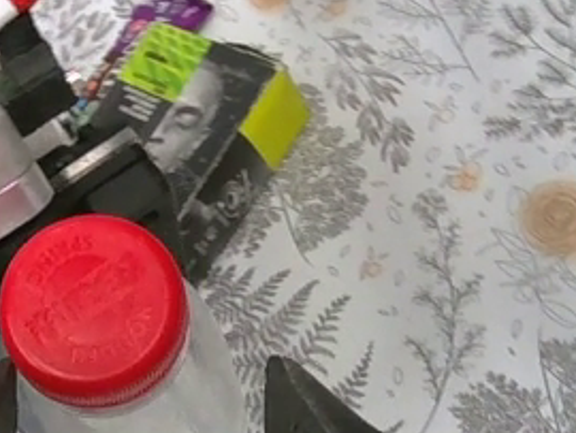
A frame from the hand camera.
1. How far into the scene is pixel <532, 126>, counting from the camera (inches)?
That's 18.0 in.
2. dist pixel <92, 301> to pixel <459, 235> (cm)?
approx 33.9 cm
